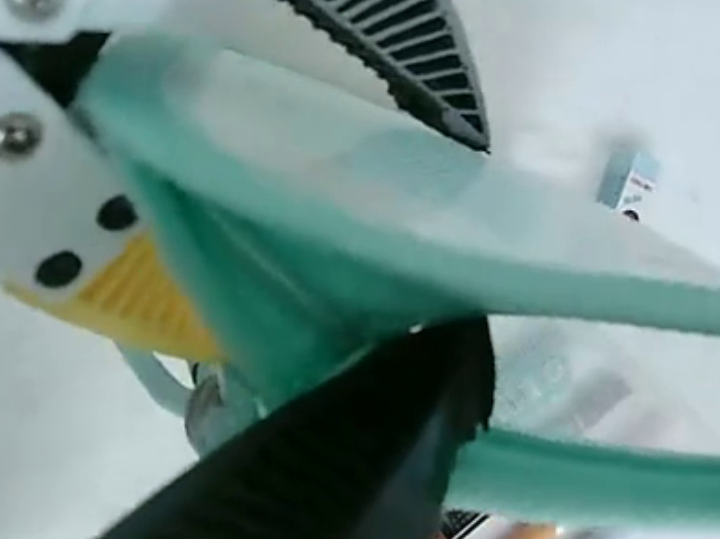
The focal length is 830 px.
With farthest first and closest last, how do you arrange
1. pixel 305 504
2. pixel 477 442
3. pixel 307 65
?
pixel 307 65, pixel 477 442, pixel 305 504

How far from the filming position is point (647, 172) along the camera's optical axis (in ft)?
0.989

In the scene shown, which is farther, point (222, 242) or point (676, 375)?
point (676, 375)

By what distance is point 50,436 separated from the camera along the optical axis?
27.7 centimetres

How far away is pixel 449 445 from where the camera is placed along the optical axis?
0.118 metres

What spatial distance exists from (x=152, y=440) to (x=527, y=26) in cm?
18.5

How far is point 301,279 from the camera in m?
0.137

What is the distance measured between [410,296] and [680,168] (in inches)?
8.42

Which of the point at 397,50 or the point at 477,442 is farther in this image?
the point at 397,50

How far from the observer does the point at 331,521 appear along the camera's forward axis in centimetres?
9.2

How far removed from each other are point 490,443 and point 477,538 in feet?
0.695

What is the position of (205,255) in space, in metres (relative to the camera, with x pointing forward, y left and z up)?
(0.140, 0.025, 0.002)

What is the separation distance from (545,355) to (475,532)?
7.2 cm

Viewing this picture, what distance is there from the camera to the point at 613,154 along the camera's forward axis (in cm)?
29.7

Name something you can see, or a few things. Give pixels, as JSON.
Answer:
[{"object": "pouch", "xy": [418, 211]}]

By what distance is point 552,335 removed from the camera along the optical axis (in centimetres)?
30.8

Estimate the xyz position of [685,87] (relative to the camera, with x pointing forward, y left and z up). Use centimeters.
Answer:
(29.7, -12.2, 6.8)

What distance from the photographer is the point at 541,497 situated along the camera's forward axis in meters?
0.123
